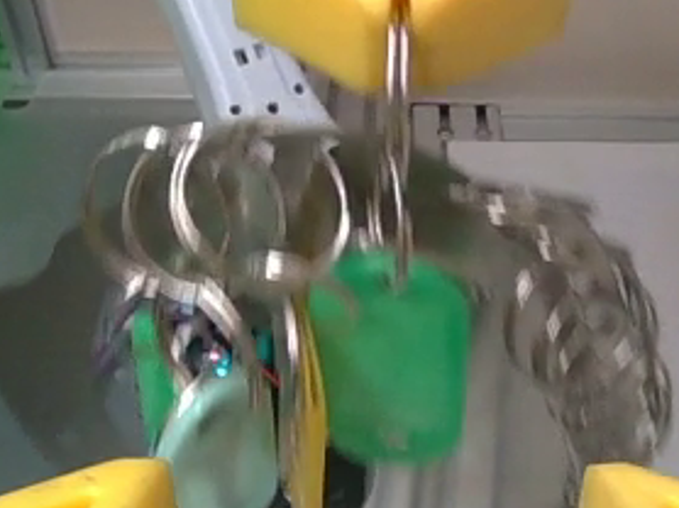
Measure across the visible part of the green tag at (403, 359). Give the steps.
Physical span ≈ 2.0 cm
Edge pixels: (321, 359), (470, 359)
Apparent span = 470 − 321 = 149 px
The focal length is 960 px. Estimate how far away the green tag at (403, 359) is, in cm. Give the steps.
Distance = focal length × physical span ÷ apparent span = 960 × 2.0 ÷ 149 = 12.9 cm
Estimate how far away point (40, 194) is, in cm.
68.4
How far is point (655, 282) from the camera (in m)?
0.613
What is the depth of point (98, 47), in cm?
80.4
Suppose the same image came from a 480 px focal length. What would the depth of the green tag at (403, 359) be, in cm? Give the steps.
Distance = focal length × physical span ÷ apparent span = 480 × 2.0 ÷ 149 = 6.4 cm
